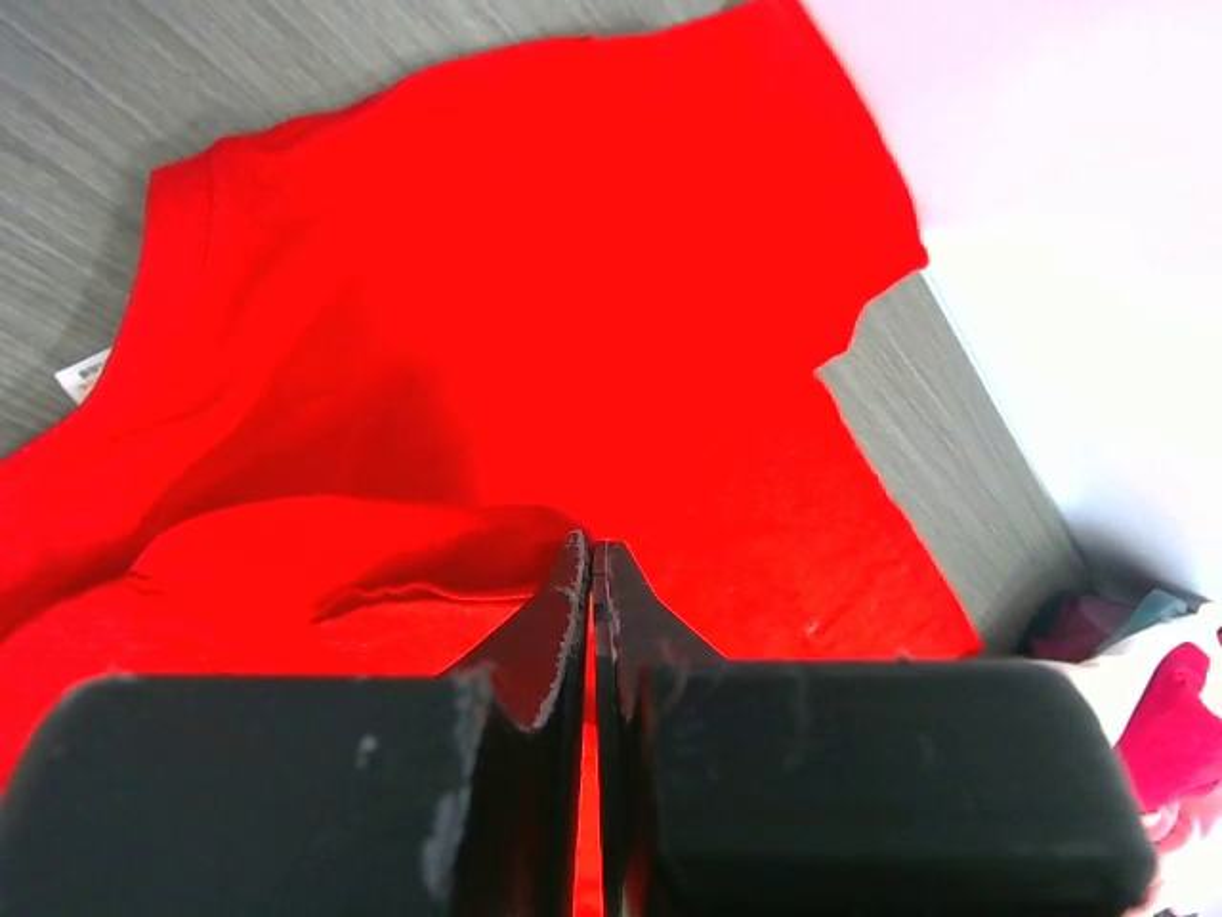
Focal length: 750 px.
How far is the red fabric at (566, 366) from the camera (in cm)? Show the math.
Physical span ≈ 36.8 cm
Endpoints: (47, 435), (850, 329)
Span in pixels = √((850 - 47)² + (435 - 329)²) = 810 px
Distance = focal length · physical span / span in pixels = 750 · 36.8 / 810 = 34.1 cm
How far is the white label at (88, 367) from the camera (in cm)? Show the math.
Physical span ≈ 1.8 cm
Endpoints: (66, 390), (108, 348)
Span in pixels = √((108 - 66)² + (390 - 348)²) = 59 px
Distance = focal length · physical span / span in pixels = 750 · 1.8 / 59 = 22.9 cm
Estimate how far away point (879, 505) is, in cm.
49.4
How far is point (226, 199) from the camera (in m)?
0.24
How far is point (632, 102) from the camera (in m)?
0.31
